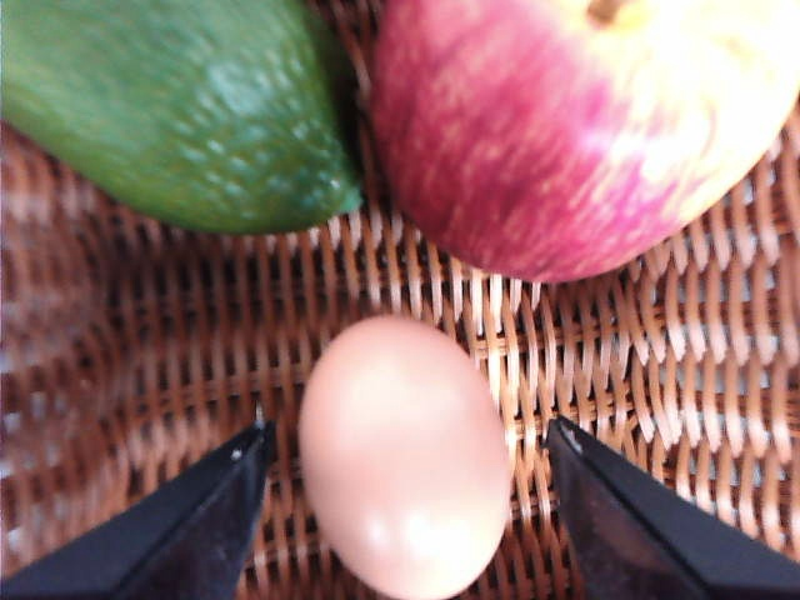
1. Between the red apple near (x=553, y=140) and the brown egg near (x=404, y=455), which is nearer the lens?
the red apple
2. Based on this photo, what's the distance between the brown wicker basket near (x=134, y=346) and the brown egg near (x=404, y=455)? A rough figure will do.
around 7 centimeters
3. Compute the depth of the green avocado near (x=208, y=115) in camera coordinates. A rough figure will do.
around 9 centimeters
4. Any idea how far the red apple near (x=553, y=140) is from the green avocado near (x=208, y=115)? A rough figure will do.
around 5 centimeters
